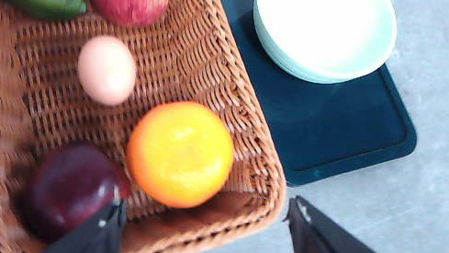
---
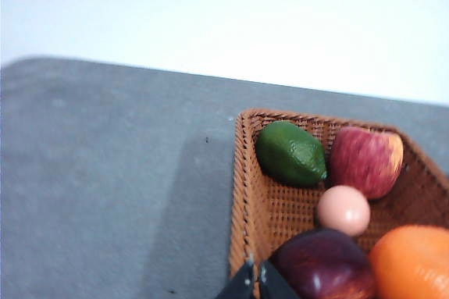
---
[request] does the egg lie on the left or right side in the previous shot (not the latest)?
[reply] left
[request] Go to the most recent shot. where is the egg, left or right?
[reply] right
